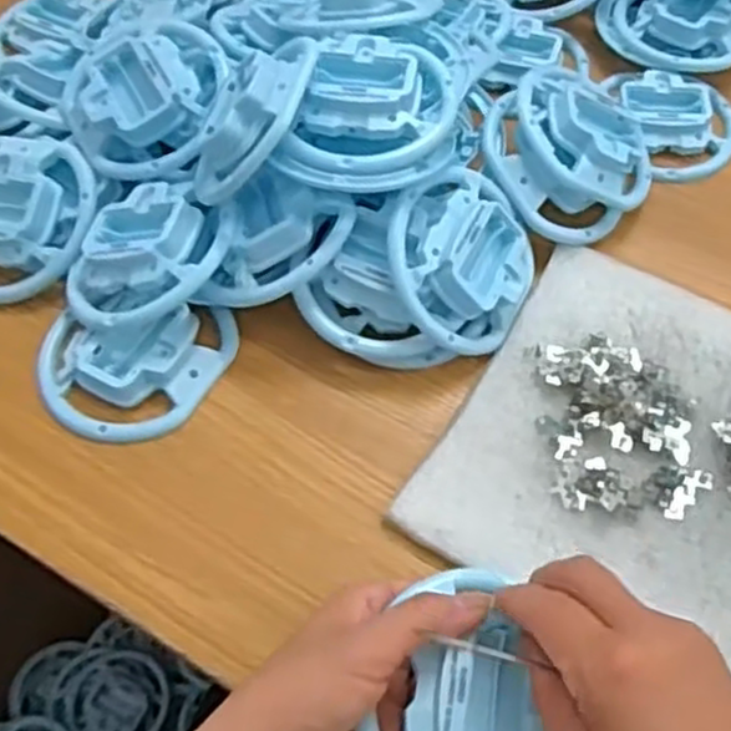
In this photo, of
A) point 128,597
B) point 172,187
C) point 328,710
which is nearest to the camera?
point 328,710

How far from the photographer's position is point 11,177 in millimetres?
510

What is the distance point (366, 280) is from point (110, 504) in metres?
0.169

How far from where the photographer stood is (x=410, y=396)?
0.482m

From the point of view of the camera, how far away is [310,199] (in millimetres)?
474

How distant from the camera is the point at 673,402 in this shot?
457 millimetres

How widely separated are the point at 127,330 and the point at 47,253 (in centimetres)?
7.3

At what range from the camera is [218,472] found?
1.539 feet

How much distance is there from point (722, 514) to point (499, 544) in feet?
0.370

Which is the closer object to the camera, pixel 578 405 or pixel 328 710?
pixel 328 710

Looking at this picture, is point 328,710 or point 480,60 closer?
point 328,710

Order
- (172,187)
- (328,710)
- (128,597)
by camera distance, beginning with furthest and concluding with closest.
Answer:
1. (172,187)
2. (128,597)
3. (328,710)

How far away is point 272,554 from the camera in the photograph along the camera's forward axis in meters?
0.445

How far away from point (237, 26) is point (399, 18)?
0.118 meters

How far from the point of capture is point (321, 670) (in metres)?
0.345

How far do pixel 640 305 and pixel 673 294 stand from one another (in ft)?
0.074

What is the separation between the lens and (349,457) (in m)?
0.469

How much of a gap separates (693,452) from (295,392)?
21.2cm

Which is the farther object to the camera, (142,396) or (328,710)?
(142,396)

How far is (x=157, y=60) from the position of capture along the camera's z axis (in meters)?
0.507

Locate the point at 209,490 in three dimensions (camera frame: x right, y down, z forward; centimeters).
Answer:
(-7.7, 6.1, 46.5)

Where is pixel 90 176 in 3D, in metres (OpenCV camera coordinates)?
(-0.157, -0.110, 0.517)

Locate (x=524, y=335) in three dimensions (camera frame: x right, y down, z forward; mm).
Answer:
(89, -17, 487)
